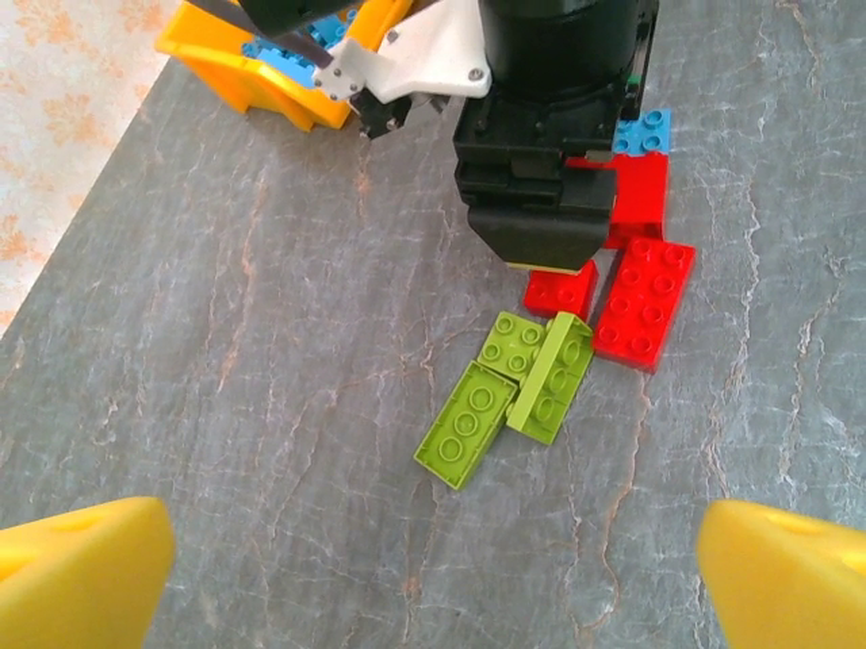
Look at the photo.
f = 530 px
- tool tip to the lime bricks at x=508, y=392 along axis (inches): 6.8
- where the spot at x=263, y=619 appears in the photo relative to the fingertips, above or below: below
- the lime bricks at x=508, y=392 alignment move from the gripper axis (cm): right by 4.0, then down by 8.5
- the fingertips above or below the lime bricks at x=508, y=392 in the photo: below
